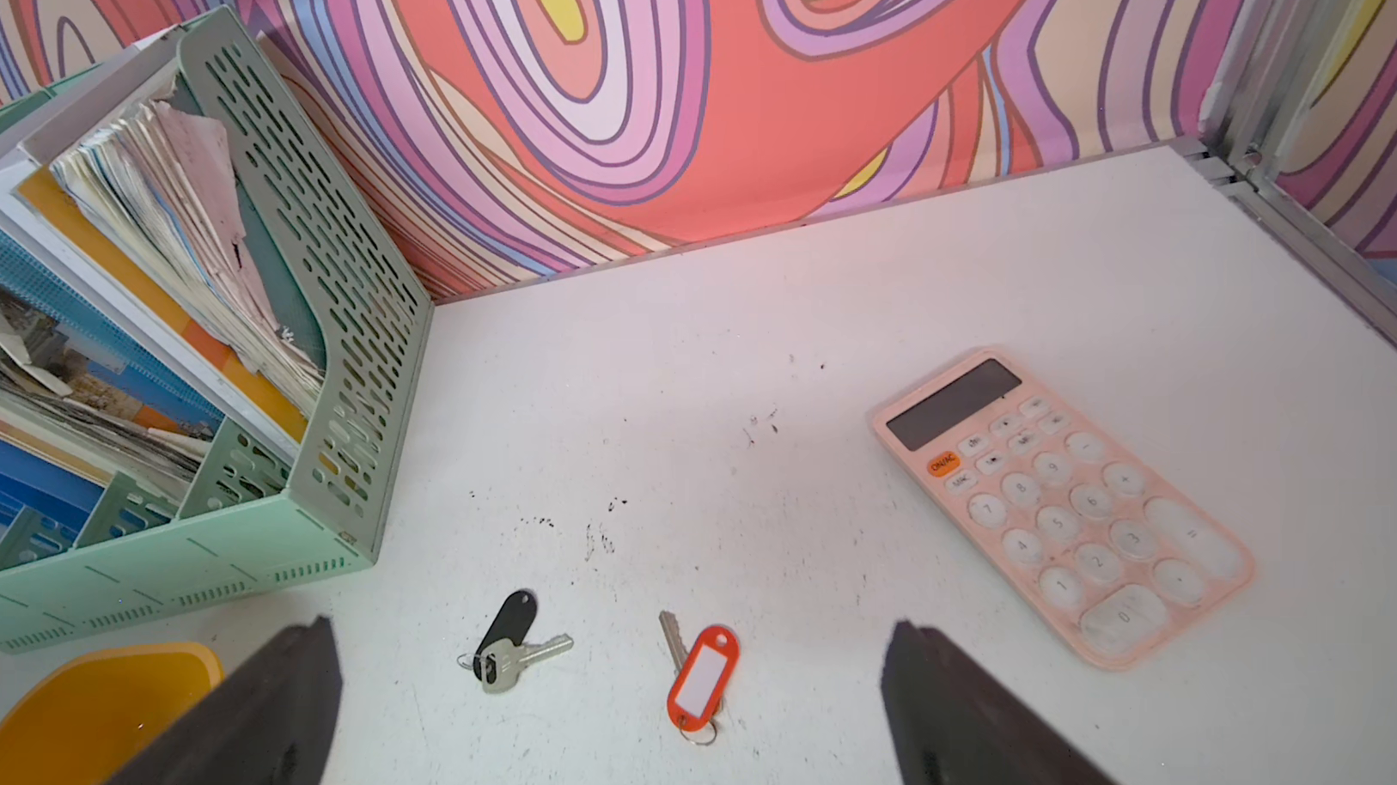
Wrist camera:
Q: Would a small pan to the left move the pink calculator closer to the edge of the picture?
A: yes
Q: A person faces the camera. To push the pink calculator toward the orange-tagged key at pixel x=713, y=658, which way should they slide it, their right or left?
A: right
